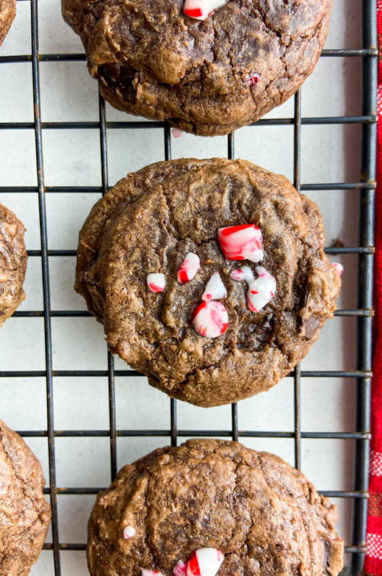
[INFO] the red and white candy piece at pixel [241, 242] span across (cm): 1.2
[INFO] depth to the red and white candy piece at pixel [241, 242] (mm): 171
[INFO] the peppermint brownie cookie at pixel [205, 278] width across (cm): 7.0
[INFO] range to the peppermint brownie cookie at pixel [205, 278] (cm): 17.6
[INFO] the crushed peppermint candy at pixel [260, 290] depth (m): 0.173
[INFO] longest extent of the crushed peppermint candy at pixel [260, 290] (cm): 1.2
